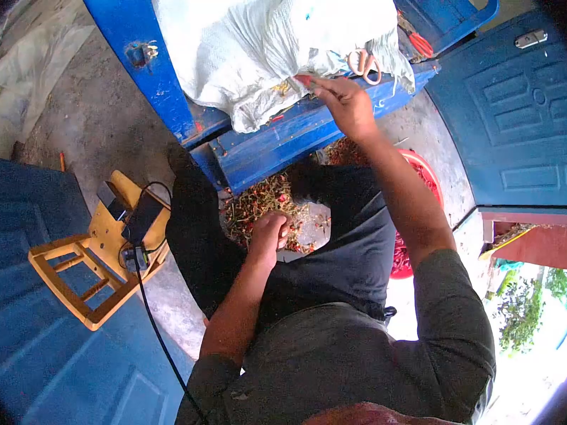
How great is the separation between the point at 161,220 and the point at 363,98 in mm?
607

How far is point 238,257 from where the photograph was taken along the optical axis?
50.5 centimetres

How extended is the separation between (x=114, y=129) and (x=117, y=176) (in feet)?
1.412

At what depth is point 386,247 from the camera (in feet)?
1.617

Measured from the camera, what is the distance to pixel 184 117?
0.833 ft

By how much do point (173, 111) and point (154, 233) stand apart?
0.462 metres

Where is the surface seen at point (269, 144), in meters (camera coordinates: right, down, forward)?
(-0.030, -0.145, 0.450)

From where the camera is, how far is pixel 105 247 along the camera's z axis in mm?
513

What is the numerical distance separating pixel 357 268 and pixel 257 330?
26.3cm

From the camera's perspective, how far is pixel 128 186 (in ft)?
1.791

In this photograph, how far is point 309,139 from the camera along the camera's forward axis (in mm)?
566

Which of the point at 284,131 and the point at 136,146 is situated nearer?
the point at 284,131

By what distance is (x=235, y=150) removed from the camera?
375mm

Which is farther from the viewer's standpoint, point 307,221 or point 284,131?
point 307,221

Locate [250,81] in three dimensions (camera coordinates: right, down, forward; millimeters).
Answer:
(-53, -220, 314)

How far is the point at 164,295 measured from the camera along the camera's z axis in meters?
0.836

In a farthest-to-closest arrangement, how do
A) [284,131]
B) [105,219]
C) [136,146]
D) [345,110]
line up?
[136,146] → [105,219] → [284,131] → [345,110]

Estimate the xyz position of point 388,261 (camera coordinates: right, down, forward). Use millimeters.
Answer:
(269, 126, 500)

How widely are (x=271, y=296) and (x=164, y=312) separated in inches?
29.68

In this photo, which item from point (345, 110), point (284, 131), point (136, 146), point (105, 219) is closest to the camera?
point (345, 110)

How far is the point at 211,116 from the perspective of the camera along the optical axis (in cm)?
34.9

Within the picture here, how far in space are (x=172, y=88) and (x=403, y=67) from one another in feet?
1.873
